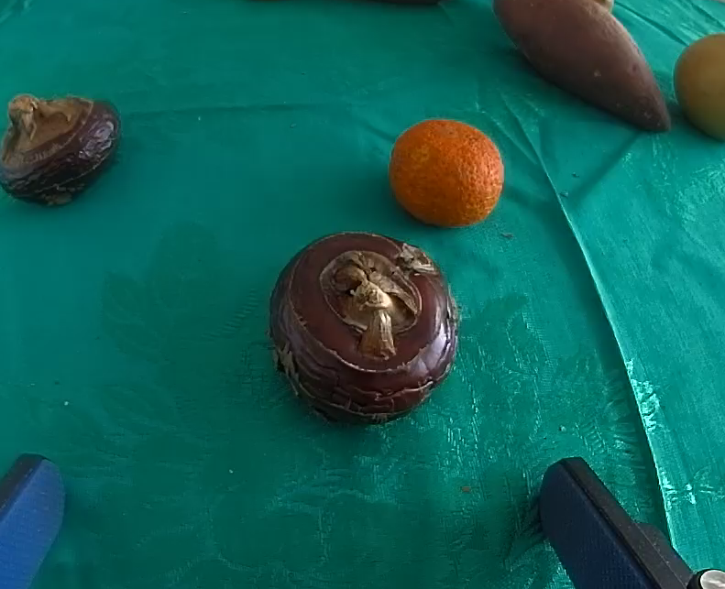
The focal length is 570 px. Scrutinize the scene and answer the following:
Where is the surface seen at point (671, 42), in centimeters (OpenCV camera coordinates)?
(18.5, -14.6, 27.4)

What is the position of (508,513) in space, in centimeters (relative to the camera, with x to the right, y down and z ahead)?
(3.2, 4.7, 11.3)

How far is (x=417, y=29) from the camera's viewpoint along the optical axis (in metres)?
0.236

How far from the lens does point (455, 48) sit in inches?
9.00

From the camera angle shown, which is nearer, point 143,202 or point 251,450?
point 251,450

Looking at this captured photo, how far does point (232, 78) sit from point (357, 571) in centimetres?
17.5

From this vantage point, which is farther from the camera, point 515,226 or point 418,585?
point 515,226

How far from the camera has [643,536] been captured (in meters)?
0.081

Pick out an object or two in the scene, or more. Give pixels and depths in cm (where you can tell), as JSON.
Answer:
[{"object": "orange", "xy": [446, 172], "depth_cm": 14.6}, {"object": "dark brown water chestnut", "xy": [364, 328]}]

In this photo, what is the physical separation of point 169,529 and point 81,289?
0.229 ft

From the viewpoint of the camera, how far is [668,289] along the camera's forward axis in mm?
156

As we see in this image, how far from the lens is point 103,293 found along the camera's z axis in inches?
5.40

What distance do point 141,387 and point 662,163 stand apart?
198mm

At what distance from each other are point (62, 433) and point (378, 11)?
225mm

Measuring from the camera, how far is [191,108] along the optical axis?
187 millimetres

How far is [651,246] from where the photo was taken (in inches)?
6.55

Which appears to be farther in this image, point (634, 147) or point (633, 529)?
point (634, 147)

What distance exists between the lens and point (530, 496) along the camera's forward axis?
11.6cm
